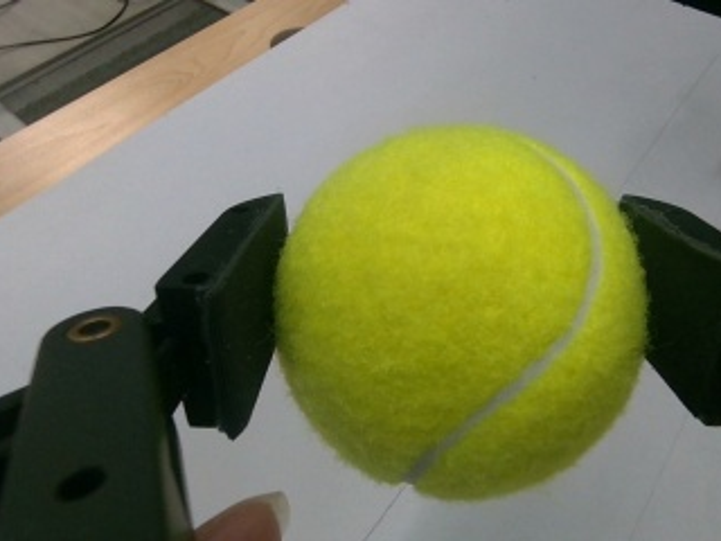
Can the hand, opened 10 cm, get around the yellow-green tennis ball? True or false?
true

